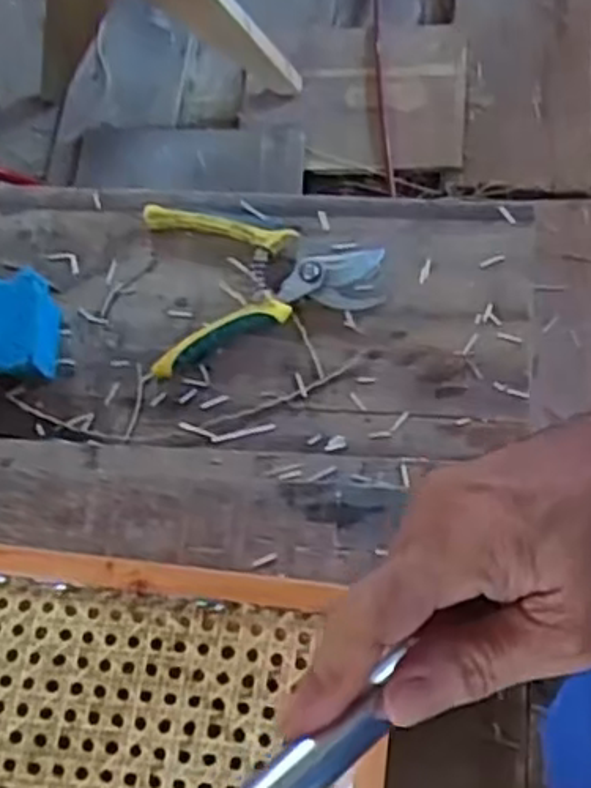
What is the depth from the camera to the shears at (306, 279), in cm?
69.6
